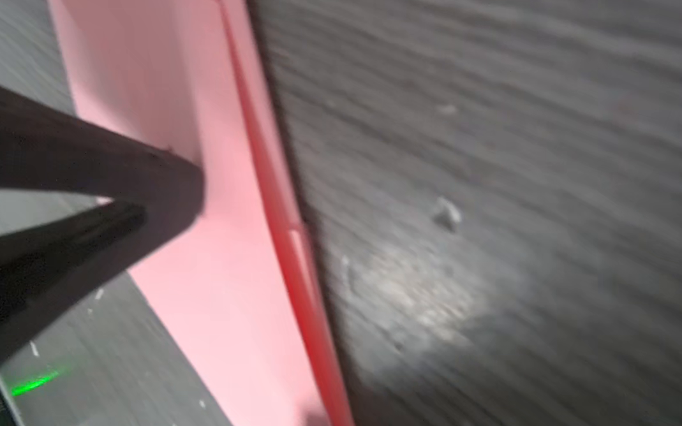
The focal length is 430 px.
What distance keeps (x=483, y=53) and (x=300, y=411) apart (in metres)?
0.081

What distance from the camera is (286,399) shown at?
0.341ft

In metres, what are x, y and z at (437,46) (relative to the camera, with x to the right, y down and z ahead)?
(0.014, -0.023, 0.066)

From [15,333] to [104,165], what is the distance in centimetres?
3.7

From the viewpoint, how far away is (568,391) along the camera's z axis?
0.066 metres

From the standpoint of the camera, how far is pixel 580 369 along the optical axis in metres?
0.064

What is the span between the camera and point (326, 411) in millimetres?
94

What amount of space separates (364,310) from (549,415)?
0.112 feet

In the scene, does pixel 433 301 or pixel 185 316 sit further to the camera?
pixel 185 316

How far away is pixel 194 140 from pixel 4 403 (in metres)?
0.359

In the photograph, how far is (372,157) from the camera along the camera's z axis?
0.251ft

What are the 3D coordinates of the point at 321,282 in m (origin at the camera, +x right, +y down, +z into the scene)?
(-0.005, 0.014, 0.091)

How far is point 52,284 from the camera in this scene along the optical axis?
85mm

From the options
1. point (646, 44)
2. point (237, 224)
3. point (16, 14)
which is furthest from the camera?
point (16, 14)

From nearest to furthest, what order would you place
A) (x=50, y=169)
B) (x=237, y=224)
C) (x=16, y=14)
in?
(x=50, y=169) → (x=237, y=224) → (x=16, y=14)

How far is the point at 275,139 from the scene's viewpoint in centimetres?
8.9

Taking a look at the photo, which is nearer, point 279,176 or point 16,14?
point 279,176

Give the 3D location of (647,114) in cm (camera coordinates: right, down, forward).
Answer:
(3.6, -1.1, 5.3)

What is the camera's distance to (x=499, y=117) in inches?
2.48

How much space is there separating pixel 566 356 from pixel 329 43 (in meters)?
0.060

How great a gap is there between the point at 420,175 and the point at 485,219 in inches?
0.48

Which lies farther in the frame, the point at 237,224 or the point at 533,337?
the point at 237,224

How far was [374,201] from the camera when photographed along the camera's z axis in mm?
79
